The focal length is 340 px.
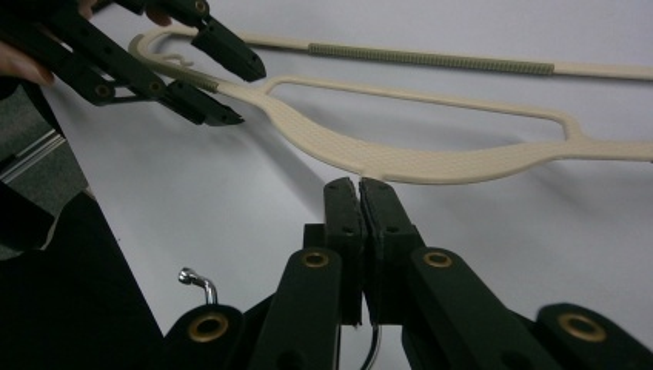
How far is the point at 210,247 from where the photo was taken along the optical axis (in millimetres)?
185

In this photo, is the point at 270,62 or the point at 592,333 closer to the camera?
the point at 592,333

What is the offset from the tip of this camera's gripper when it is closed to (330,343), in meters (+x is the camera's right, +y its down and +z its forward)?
(-0.008, 0.016, -0.064)

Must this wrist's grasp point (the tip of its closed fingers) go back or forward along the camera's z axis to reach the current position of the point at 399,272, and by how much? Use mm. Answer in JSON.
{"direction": "back", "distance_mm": 36}

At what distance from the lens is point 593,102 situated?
180mm

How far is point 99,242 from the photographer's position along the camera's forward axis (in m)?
0.289

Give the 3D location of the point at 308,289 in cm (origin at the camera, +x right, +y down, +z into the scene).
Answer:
(-0.3, 1.9, 6.0)

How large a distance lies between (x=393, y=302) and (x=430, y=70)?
17.2 cm

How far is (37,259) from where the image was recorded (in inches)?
11.45

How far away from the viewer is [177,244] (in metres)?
0.189

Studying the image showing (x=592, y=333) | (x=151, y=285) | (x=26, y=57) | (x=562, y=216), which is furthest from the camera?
(x=151, y=285)

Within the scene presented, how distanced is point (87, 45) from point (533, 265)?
0.220 meters

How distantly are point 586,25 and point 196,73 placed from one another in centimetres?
23.6

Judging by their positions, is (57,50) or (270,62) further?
(270,62)

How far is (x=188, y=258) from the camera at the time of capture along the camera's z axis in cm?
18.4

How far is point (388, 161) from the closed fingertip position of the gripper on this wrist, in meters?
0.023

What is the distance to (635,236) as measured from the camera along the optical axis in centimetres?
14.9

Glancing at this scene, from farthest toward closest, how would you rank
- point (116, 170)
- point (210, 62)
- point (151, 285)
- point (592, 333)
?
point (210, 62), point (116, 170), point (151, 285), point (592, 333)

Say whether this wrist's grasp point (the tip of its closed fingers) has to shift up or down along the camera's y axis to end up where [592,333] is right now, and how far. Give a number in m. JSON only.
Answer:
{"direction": "down", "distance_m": 0.017}

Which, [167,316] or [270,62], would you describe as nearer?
[167,316]

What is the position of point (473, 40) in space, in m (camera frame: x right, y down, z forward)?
(0.094, -0.092, 0.213)

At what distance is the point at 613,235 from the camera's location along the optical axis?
151 mm

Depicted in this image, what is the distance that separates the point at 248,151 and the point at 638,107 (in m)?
0.215

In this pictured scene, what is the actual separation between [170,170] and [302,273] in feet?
0.582

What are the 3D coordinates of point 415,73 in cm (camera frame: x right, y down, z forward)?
(5.6, -7.0, 21.1)

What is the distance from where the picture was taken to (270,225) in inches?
7.23

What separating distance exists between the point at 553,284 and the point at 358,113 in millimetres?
133
